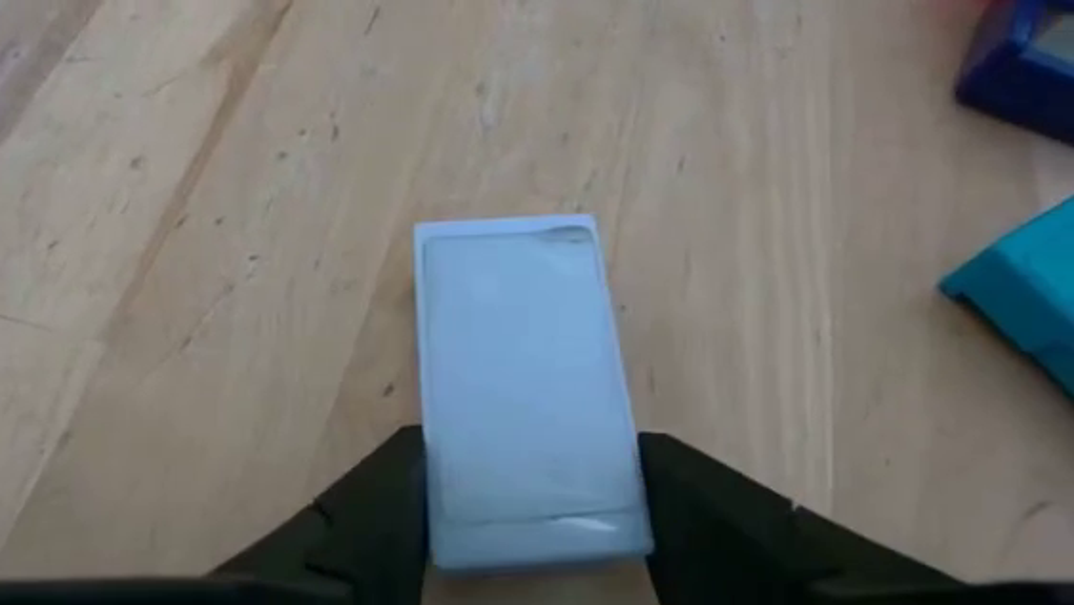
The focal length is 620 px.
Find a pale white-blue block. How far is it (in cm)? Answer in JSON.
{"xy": [537, 493], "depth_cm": 9.5}
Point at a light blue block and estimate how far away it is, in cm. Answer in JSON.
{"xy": [1015, 283], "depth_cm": 11.2}
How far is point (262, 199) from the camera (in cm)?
12.1
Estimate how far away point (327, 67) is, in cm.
13.5
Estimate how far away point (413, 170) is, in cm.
12.7
